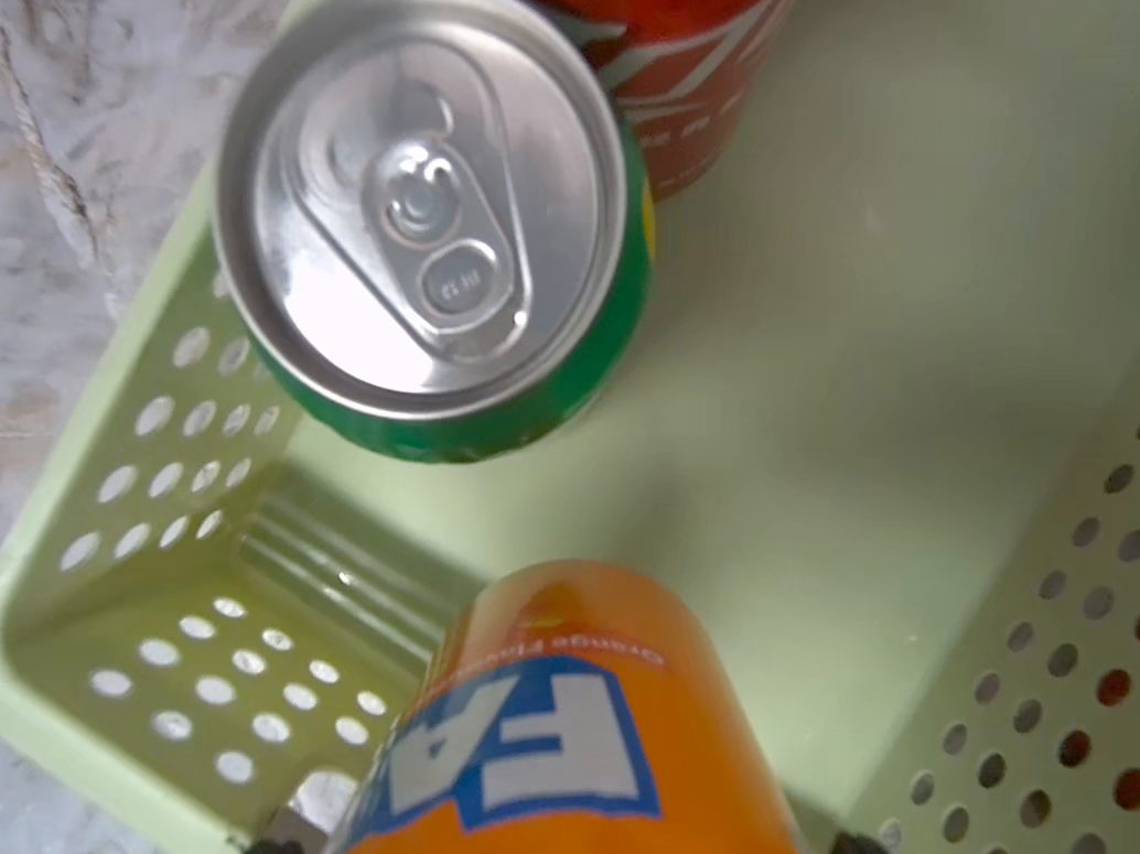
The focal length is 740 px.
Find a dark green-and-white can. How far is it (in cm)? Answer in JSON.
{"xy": [431, 187], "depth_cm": 9.8}
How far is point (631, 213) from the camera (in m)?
0.098
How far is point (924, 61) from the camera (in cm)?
20.4
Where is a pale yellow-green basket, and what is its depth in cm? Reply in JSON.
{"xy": [1122, 256], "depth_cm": 20.5}
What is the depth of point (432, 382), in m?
0.100
